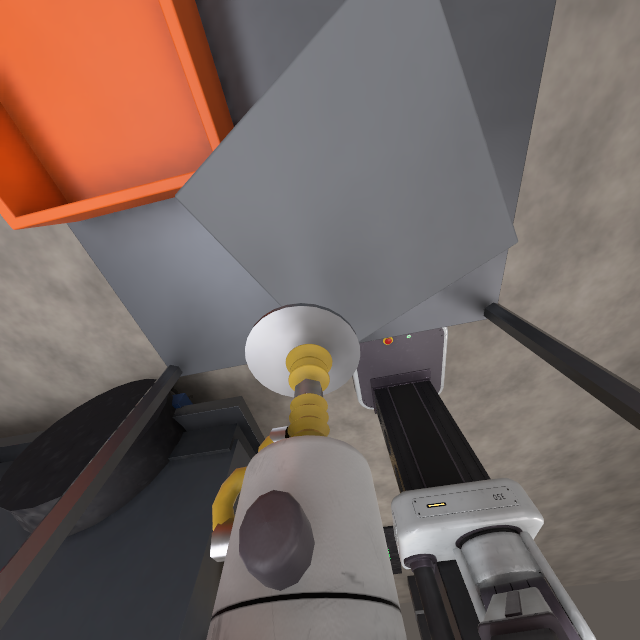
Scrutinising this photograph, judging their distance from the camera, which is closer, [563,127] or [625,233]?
[563,127]

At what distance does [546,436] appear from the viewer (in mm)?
1938

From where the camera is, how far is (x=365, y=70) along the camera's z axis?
0.419 ft

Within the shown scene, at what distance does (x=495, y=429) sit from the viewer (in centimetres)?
187.0

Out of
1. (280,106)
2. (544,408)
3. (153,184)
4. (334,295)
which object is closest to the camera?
(280,106)

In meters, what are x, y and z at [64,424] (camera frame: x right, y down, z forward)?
(-1.356, 0.554, 1.222)

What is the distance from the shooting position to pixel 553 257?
1.18 meters

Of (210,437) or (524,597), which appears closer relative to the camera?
(524,597)

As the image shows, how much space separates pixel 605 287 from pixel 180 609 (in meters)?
2.33

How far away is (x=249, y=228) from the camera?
0.544ft

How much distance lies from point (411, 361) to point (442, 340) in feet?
0.58

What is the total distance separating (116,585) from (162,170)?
1.27m

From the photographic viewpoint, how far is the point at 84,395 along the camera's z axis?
1.55 m

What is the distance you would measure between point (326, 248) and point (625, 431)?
10.715 ft

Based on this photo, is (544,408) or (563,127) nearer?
(563,127)

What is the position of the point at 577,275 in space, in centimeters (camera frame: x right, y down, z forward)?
(137.8, -23.8, 123.3)

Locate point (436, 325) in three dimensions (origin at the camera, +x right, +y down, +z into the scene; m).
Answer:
(0.239, 0.011, 0.472)

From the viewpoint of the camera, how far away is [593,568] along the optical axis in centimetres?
376.5

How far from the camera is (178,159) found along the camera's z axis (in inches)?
12.35

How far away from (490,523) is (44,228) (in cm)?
193.6

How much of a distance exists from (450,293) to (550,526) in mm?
4436

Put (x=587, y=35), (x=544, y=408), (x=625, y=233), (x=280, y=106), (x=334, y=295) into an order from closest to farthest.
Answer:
(x=280, y=106) < (x=334, y=295) < (x=587, y=35) < (x=625, y=233) < (x=544, y=408)

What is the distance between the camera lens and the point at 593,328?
1406mm
